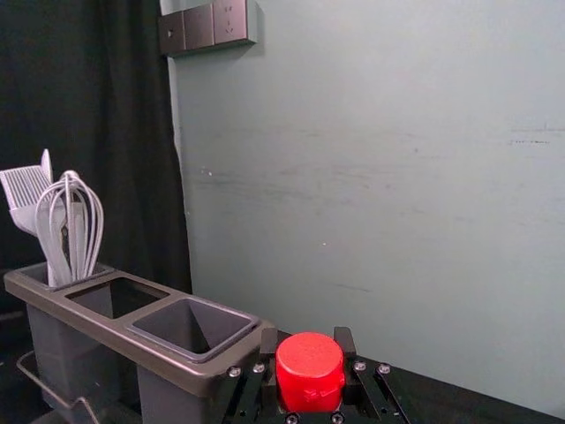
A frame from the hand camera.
The spot at pixel (141,273) is at a depth of 0.910 m.
The camera is separated from the spot at pixel (440,316) by 0.658 m.
From the lens, the spot at pixel (512,252) is about 0.579 m away.
